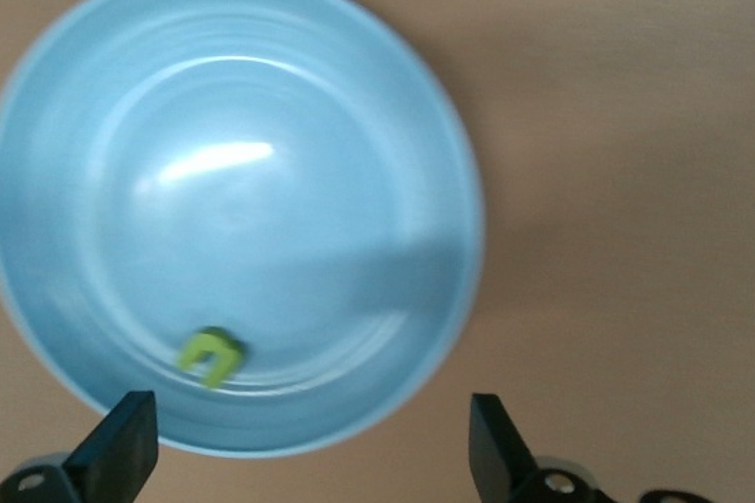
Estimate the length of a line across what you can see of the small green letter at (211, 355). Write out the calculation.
True size ≈ 2.4 cm
Edges: (189, 339), (232, 371)
Size in pixels = √((232 − 189)² + (371 − 339)²) = 54 px
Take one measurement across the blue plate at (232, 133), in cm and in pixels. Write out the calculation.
True size ≈ 19.9 cm
Edges: (0, 98), (464, 321)
Size in pixels = √((464 − 0)² + (321 − 98)²) = 515 px
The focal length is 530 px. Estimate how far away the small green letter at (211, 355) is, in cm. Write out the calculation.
Depth = focal length × true size ÷ size in pixels = 530 × 2.4 ÷ 54 = 23.6 cm
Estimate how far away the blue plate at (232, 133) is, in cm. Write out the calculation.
Depth = focal length × true size ÷ size in pixels = 530 × 19.9 ÷ 515 = 20.5 cm
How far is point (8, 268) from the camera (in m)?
0.220
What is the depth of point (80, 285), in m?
0.235
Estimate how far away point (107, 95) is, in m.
0.218
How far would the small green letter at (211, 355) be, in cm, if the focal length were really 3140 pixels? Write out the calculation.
Depth = focal length × true size ÷ size in pixels = 3140 × 2.4 ÷ 54 = 139.6 cm
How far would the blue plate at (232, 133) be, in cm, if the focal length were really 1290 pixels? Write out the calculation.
Depth = focal length × true size ÷ size in pixels = 1290 × 19.9 ÷ 515 = 49.8 cm
